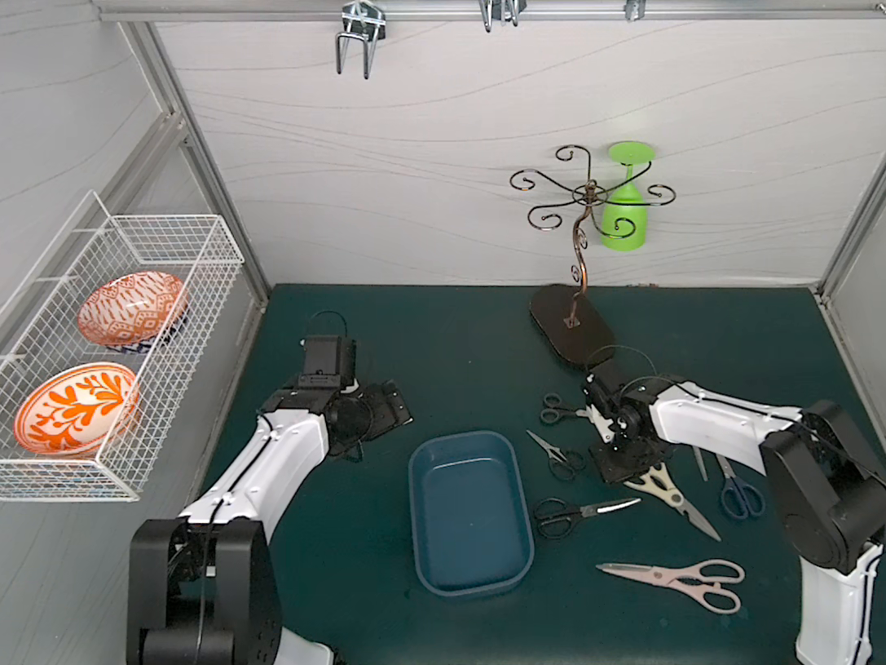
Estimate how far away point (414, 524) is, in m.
0.850
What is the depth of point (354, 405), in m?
0.766
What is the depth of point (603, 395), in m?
0.809
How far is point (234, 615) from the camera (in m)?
0.436
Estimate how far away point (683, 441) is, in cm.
69.1
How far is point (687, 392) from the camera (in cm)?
67.8
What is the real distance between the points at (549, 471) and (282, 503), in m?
0.508
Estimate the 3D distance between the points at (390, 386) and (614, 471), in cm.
34.9
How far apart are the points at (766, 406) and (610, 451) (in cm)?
30.3
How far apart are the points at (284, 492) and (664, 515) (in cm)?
59.3
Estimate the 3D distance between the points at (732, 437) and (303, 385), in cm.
48.4
